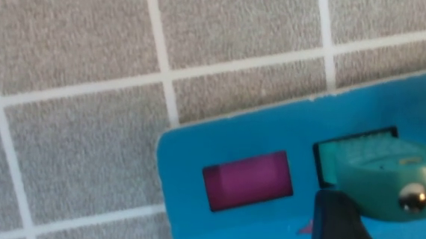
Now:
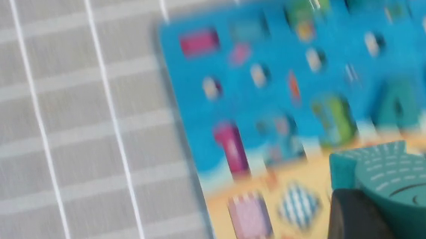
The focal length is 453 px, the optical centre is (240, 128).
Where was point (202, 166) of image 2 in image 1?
out of view
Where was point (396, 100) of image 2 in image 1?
out of view
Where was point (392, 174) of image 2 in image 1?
moved
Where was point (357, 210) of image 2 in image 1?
on the gripper
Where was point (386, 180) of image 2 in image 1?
moved
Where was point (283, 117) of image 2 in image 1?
out of view
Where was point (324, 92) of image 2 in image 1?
out of view
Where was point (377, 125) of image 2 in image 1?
out of view
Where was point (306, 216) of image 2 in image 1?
out of view
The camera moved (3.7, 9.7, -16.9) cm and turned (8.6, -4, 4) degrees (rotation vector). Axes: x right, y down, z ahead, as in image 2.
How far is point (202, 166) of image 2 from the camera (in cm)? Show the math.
In image 1: out of view, so can't triangulate
Estimated depth ≈ 30.1 cm
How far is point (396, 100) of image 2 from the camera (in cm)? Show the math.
In image 1: out of view, so can't triangulate
Estimated depth ≈ 29.1 cm
